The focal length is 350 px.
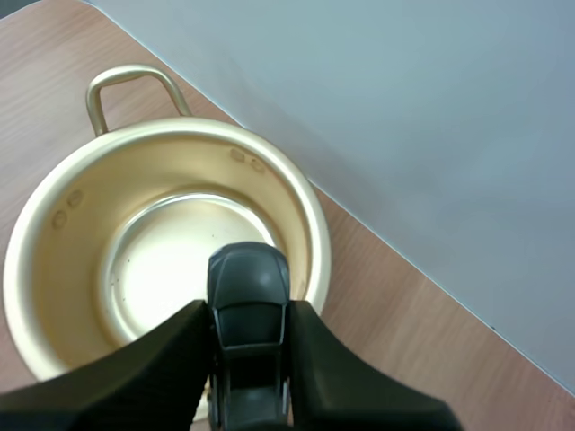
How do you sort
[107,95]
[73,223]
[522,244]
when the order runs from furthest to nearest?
[107,95] → [73,223] → [522,244]

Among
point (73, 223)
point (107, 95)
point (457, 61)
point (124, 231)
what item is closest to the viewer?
point (457, 61)

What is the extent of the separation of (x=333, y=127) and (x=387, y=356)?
0.158 m

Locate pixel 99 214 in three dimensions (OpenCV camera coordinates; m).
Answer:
(-0.119, -0.003, 0.216)

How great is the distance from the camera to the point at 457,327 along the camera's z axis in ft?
0.818

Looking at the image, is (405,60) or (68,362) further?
(68,362)

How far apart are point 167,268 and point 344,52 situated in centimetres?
17.3

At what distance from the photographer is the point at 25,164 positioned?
0.263m

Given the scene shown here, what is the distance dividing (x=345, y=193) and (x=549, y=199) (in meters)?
0.138

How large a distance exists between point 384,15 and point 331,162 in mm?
118

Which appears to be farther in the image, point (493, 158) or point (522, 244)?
point (522, 244)

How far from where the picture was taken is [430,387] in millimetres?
234

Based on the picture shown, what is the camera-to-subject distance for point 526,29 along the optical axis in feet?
0.339

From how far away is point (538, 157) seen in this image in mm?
131

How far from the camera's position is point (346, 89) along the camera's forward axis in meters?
0.178

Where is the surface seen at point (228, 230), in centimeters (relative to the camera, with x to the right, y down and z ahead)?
(-4.3, 0.8, 24.7)

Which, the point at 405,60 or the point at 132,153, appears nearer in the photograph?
the point at 405,60

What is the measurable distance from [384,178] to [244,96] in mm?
124

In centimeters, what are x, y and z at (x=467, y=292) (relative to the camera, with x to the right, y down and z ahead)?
(12.4, 5.1, 24.1)

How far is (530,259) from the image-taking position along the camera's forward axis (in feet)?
0.575

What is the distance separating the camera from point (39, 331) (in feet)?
0.524

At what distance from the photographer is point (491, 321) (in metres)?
0.247

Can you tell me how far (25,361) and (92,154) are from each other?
106 mm
